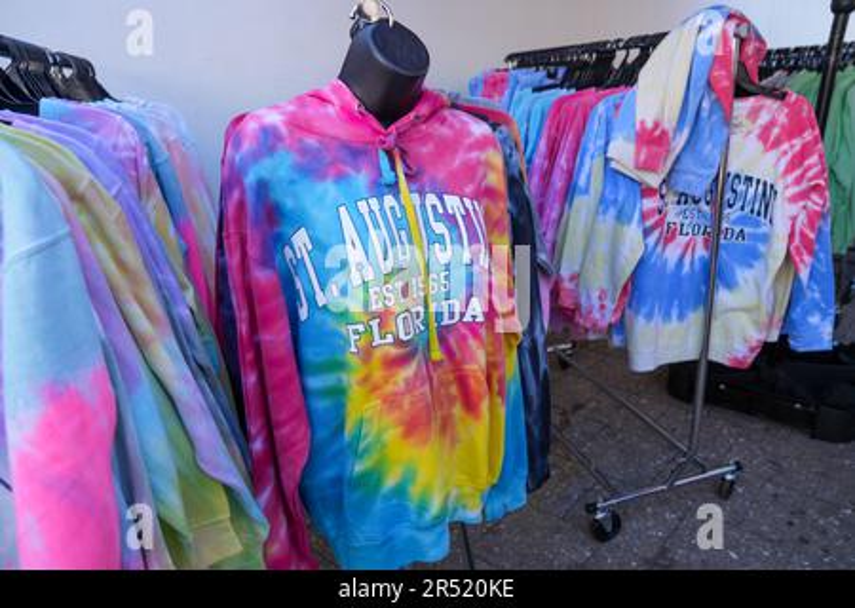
In the depth comparison of the rack vertical pole at [713, 282] and the hoodie sleeve at [265, 354], the closer one is the hoodie sleeve.
The vector from the rack vertical pole at [713, 282] to the hoodie sleeve at [265, 354] has a length of 1137mm.
The hood of hoodie at [356, 118] sits 932mm from the camera.
The hanging garment at [375, 314] is at a depth of 963mm.
In camera coordinates, the spot at [392, 147] has a depth of 946mm.
The drawstring at [418, 249] sits 969mm from the camera.
As the crow flies, the drawstring at [418, 249] to the hood of hoodie at [356, 118] is 212mm.
Going straight from the hanging garment at [375, 314] to the spot at [455, 500] covers 385mm.
